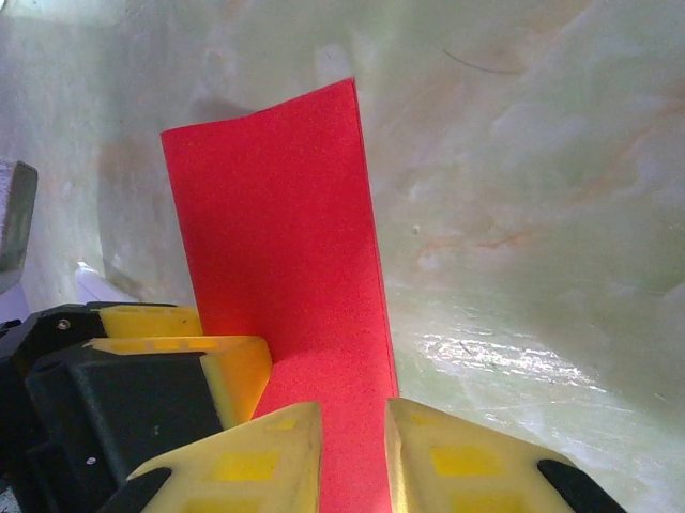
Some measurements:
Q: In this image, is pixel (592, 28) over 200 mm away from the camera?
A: No
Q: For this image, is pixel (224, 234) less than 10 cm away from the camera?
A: No
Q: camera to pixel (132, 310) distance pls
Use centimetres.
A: 19 cm or so.
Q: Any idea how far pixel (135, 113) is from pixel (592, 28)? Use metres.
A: ~0.21 m
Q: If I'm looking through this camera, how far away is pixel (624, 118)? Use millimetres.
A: Pixel (624, 118) sits about 82 mm away.
